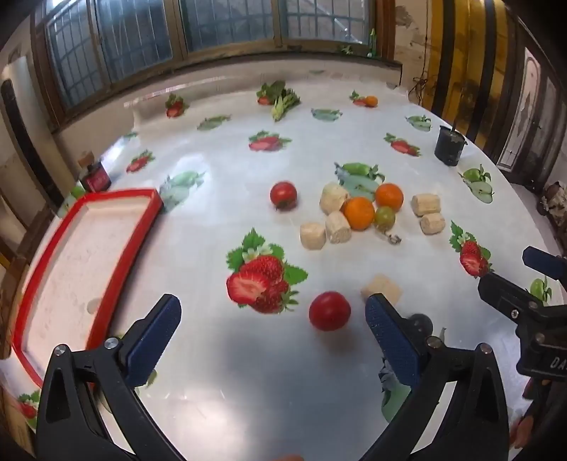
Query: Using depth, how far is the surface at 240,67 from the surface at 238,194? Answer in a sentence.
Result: Between the surface at 240,67 and the surface at 238,194, the distance is 121.0 cm.
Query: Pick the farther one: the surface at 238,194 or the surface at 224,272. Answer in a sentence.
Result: From the camera's viewpoint, the farther of the surface at 238,194 and the surface at 224,272 is the surface at 238,194.
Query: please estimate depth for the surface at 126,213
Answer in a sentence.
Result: The camera sees the surface at 126,213 at a depth of 26.1 cm.
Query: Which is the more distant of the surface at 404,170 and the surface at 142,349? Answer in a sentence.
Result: When the surface at 404,170 and the surface at 142,349 are compared by camera distance, the farther is the surface at 404,170.
